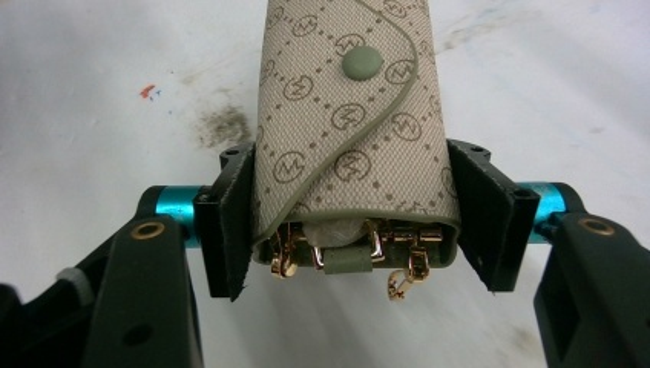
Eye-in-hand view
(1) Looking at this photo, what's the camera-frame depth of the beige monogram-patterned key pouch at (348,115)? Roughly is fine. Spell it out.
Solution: Nine centimetres.
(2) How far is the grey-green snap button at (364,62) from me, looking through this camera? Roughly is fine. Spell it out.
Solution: Nine centimetres.
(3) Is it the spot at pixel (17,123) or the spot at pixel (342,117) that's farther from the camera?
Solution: The spot at pixel (17,123).
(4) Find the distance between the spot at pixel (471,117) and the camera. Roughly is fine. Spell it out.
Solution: Sixteen centimetres.
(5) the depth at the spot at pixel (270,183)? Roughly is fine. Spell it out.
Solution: Nine centimetres.
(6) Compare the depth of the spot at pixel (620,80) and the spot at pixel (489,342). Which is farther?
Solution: The spot at pixel (620,80).
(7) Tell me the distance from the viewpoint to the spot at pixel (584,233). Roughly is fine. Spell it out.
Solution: Seven centimetres.
